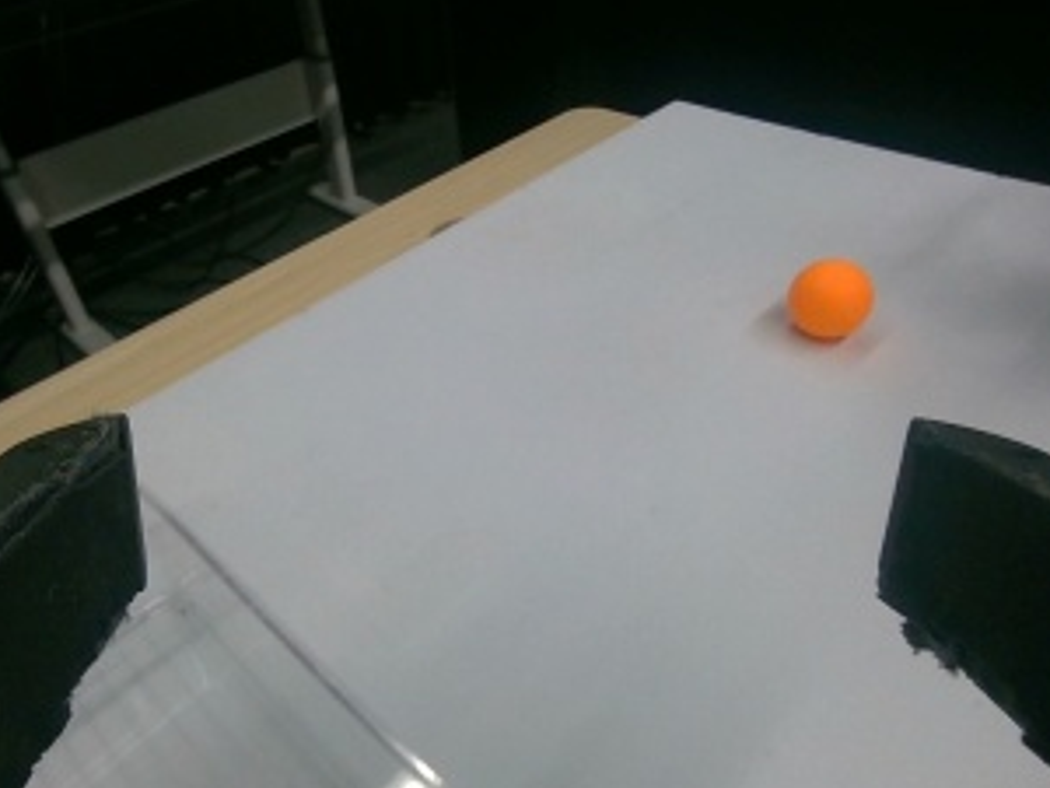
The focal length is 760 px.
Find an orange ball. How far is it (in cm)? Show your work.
Pixel: (834, 295)
Opposite edges: (831, 260), (831, 337)
Apparent size = 337 - 260 = 77 px
Real size ~ 3.9 cm
Distance from the camera = focal length * real size / apparent size = 760 * 3.9 / 77 = 38.5 cm
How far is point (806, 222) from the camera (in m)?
0.49
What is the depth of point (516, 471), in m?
0.35
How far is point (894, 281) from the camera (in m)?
0.43
